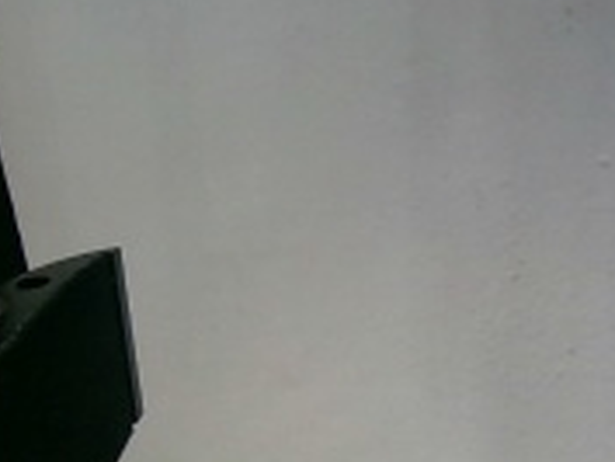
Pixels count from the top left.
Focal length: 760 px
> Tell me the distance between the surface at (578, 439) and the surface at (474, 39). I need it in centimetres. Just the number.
14.8
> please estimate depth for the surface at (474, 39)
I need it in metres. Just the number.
0.227
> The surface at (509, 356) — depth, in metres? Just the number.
0.259
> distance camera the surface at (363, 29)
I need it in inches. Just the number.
9.1
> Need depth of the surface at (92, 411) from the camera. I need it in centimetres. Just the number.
9.4
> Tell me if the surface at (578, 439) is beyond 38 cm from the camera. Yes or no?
No.
